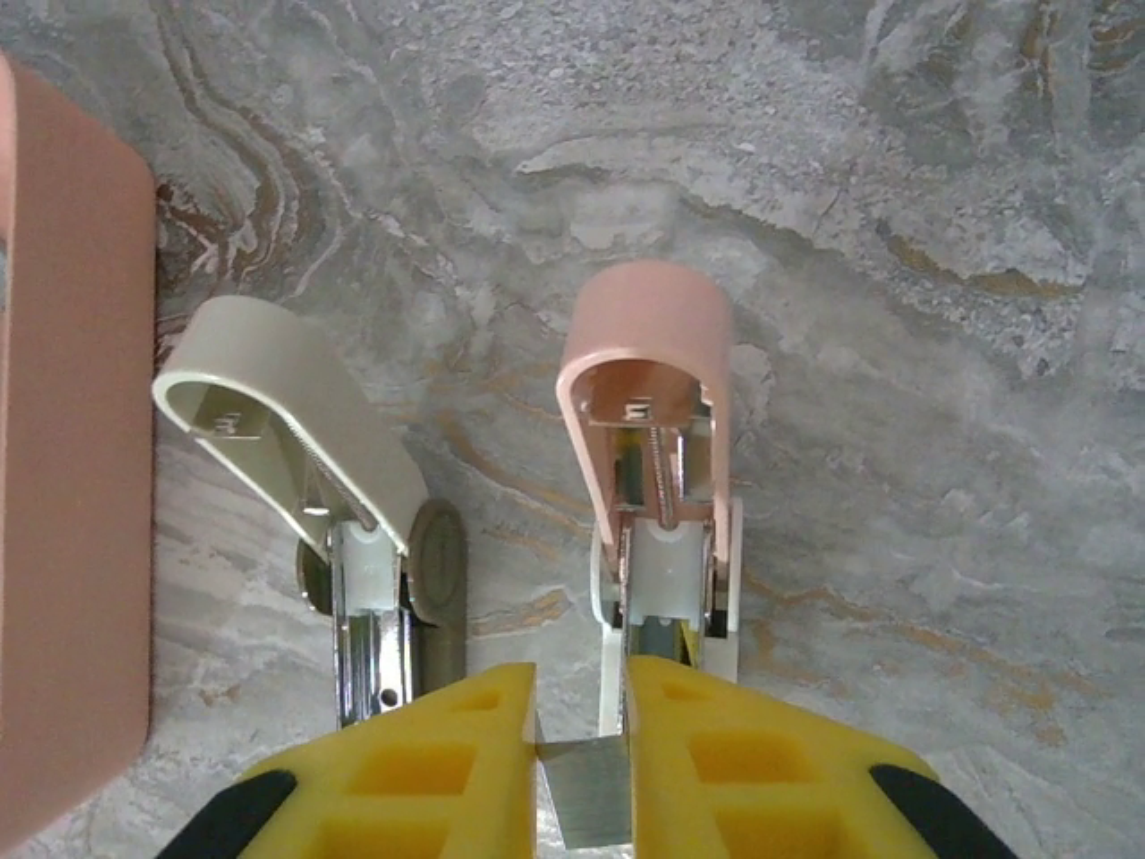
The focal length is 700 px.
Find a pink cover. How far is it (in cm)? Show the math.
Position in the image: (77, 192)
Endpoints: (76, 110), (76, 802)
Size in pixels = 802 − 110 = 692 px
True size ≈ 15.4 cm
Depth = focal length × true size / size in pixels = 700 × 15.4 / 692 = 15.6 cm
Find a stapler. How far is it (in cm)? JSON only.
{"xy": [253, 380], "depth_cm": 9.7}
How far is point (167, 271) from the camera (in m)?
0.18
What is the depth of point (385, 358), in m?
0.17
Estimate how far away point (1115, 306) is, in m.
0.13
